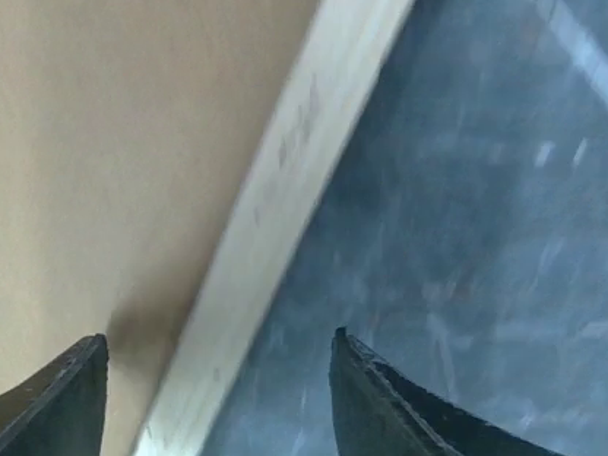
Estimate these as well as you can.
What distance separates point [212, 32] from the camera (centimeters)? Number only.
14.2
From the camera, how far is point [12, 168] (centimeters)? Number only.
15.3
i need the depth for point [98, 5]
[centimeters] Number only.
14.3
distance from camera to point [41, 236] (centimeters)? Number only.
15.6
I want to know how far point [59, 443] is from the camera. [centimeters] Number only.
9.5
